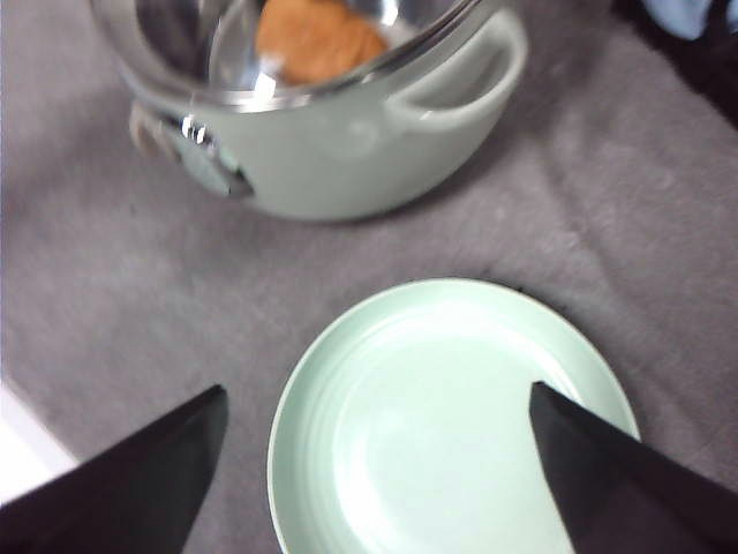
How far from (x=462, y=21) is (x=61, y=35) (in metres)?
0.446

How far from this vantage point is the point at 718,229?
320 mm

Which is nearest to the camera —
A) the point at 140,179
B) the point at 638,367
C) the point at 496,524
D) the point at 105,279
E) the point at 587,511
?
the point at 587,511

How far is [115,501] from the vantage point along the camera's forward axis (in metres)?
0.079

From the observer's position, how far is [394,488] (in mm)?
297

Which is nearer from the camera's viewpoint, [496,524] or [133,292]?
[496,524]

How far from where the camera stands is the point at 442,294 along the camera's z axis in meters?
0.320

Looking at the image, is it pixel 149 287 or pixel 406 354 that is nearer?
pixel 406 354

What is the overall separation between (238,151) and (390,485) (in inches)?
8.02

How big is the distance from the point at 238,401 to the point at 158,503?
0.851ft

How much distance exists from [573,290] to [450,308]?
7.7cm

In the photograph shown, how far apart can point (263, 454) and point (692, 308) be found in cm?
27.2

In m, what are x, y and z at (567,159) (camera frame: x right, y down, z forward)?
(0.128, -0.078, 0.354)

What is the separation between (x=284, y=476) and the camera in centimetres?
30.0

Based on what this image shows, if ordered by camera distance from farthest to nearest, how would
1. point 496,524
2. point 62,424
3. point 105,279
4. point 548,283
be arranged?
point 105,279
point 62,424
point 548,283
point 496,524

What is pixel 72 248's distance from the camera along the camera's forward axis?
41.2cm

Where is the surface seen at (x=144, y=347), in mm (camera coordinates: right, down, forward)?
(-165, 51, 369)

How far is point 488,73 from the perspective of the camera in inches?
10.57

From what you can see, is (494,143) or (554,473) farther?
(494,143)

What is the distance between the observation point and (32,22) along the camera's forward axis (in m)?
0.519

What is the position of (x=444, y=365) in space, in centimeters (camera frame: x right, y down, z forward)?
(4.0, 5.4, 31.5)

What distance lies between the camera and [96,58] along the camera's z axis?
18.97 inches

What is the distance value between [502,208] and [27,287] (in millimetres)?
365
